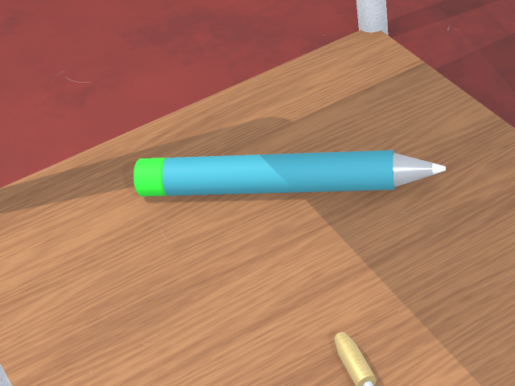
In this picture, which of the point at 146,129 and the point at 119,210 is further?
the point at 146,129

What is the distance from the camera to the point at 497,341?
35.4 centimetres

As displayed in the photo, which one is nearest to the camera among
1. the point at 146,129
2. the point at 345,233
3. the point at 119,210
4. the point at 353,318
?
the point at 353,318

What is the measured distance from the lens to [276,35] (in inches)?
21.51

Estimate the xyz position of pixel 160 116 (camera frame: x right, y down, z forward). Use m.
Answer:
(-0.052, -0.041, 0.505)

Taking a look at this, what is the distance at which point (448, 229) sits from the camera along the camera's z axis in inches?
15.80

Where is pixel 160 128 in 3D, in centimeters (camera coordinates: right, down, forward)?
(-5.0, -3.3, 48.5)

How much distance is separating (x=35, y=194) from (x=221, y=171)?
0.099 m

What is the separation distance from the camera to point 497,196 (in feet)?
1.351

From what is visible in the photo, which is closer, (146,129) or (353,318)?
(353,318)

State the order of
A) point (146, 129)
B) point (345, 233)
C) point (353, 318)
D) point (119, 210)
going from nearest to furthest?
1. point (353, 318)
2. point (345, 233)
3. point (119, 210)
4. point (146, 129)

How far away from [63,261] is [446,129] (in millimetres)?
190

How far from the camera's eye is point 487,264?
1.258 ft

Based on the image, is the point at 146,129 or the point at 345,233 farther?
the point at 146,129

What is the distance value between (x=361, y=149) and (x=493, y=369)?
13.9 centimetres

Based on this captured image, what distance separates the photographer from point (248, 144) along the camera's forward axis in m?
0.465

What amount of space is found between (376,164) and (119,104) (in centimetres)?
16.9

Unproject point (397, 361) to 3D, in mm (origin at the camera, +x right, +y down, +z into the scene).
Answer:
(52, 63, 354)

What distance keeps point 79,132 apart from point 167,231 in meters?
0.108

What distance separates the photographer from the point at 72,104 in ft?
1.722

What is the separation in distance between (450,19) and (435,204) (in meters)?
0.160

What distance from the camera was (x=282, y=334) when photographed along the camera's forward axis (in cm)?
37.2

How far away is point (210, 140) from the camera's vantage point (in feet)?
1.547
